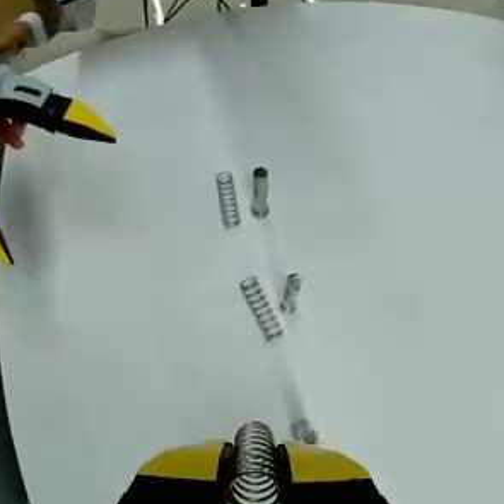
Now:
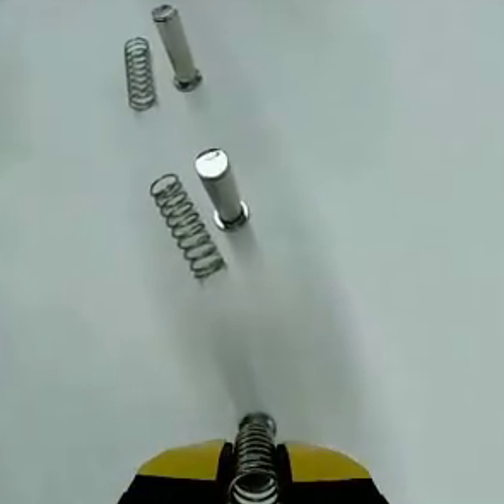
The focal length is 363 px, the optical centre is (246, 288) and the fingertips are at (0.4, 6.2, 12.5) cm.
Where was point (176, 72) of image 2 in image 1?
[253, 203]
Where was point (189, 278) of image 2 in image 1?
[261, 341]
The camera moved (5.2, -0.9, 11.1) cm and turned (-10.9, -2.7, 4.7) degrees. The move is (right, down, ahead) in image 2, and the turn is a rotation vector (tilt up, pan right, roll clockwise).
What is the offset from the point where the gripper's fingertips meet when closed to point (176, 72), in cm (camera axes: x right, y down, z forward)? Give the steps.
In image 1: (253, 203)
Lens distortion: too large to triangulate
Depth by eye ≈ 17.1 cm
Right of the camera ≈ -3.8 cm
Down from the camera ≈ -11.8 cm
From the fingertips = (right, down, depth) − fingertips = (-3.8, -11.8, 17.1) − (0.4, 6.2, 12.5) = (-4.2, -18.0, 4.6) cm
If I closed now, would that point be between the fingertips? no
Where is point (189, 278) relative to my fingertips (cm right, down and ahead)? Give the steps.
In image 1: (261, 341)
Lens distortion: small
With the camera's turn undone = (261, 341) rotated by (10.9, 2.7, -4.7) degrees = (279, 270)
Shift in x = 279 − 189 = 90 px
Pixels from centre = 279 − 246 = 33 px
Depth = (focal length × move right − pixels from centre × move ahead) ÷ shift = (363 × 5.2 − 33 × 11.1) ÷ 90 = (1887.6 − 366.3) ÷ 90 = 1521.3 ÷ 90 = 16.9 cm
Right of the camera = (x − centre x) × depth ÷ focal length = (189 − 246) × 16.9 ÷ 363 = -2.7 cm
Down from the camera = (y − centre y) × depth ÷ focal length = (278 − 288) × 16.9 ÷ 363 = -0.5 cm
From the fingertips = (right, down, depth) − fingertips = (-2.7, -0.5, 16.9) − (0.4, 6.2, 12.5) = (-3.1, -6.7, 4.4) cm
If I closed now, would that point be between the fingertips? no
